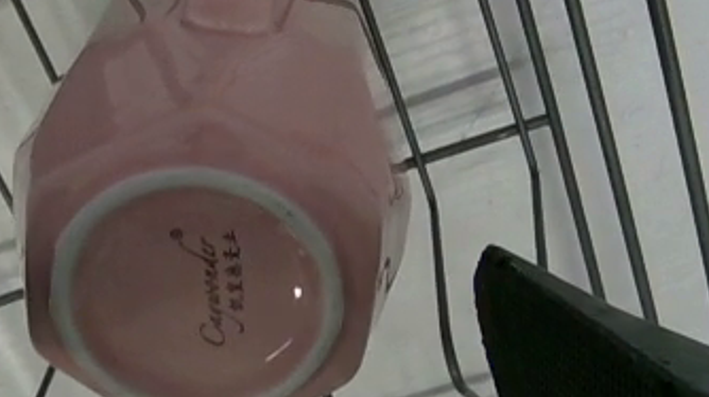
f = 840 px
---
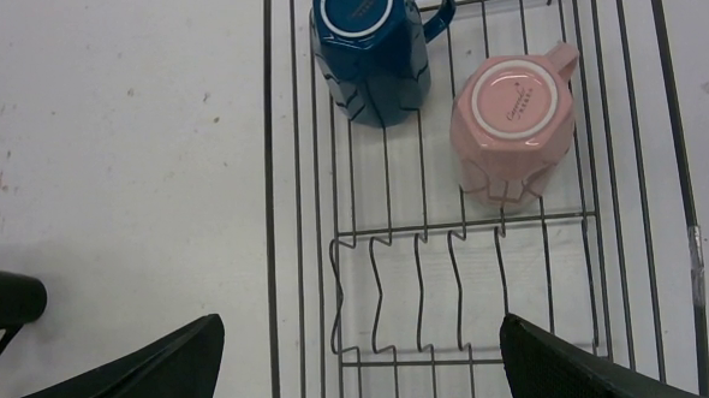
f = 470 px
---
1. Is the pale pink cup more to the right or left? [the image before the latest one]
left
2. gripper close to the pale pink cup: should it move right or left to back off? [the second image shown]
left
